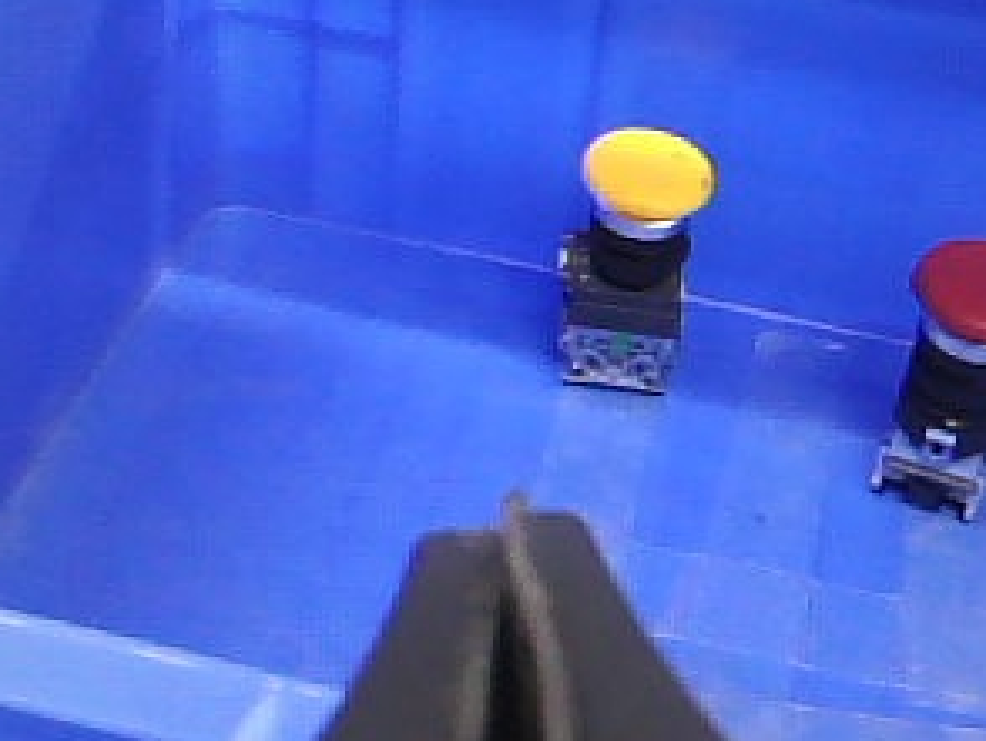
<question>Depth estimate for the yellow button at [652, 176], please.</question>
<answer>It's 45.4 cm away.</answer>
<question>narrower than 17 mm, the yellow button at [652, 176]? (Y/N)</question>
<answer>N</answer>
